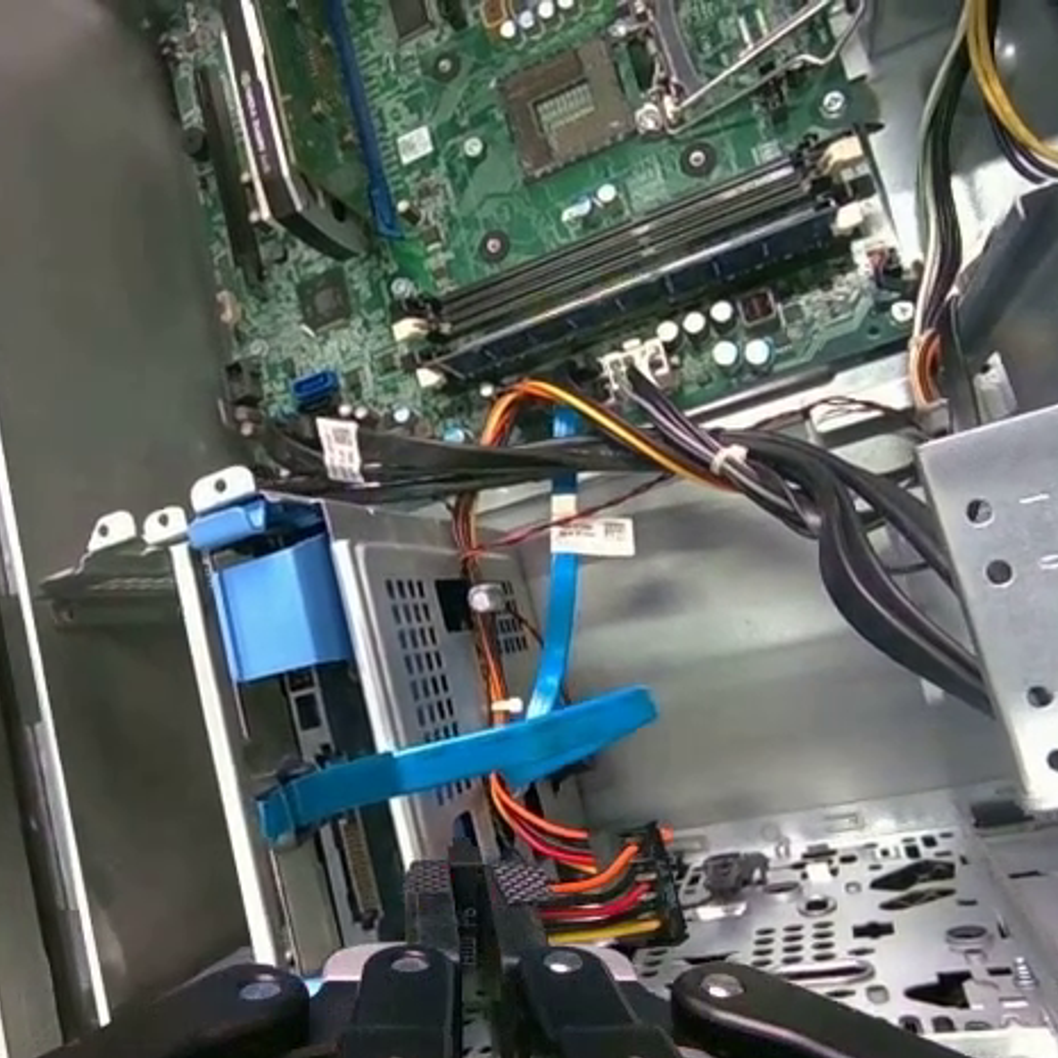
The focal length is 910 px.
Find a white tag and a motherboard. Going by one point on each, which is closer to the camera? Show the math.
White tag: pixel (588, 535), depth ≈ 27.2 cm
Motherboard: pixel (467, 194), depth ≈ 33.8 cm
Depths: 27.2 < 33.8
Closer: white tag
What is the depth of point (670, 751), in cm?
32.2
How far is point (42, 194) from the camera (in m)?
0.281
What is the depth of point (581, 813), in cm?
33.0
